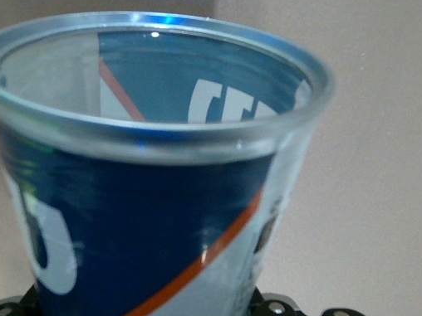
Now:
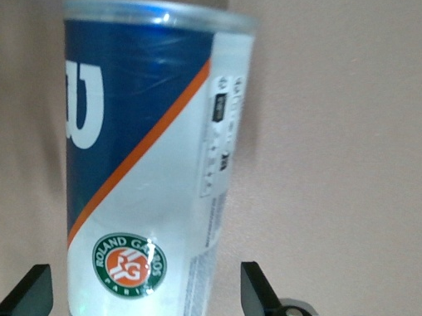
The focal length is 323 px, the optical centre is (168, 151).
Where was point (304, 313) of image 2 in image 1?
on the gripper
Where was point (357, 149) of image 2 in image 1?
[367, 149]
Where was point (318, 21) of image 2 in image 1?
[325, 13]
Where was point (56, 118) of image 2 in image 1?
hidden
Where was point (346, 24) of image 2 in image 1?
[356, 15]
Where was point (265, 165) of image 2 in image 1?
hidden
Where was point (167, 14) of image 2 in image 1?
moved
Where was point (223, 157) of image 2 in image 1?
moved
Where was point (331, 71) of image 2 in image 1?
[339, 66]
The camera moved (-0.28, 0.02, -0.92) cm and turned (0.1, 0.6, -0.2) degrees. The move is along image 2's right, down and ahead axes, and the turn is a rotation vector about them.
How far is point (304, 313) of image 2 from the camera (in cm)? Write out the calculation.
Same point in image 1: it moves with the camera, so can't triangulate
Depth by eye ≈ 10.3 cm
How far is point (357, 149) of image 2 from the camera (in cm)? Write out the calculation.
Same point in image 1: (367, 149)
Lens distortion: small
Without the rotation = (367, 149) rotated by (-0.1, -0.6, 0.2) degrees = (362, 150)
Shift in x = 362 - 357 = 5 px, too small to triangulate
Depth by eye ≈ 18.2 cm
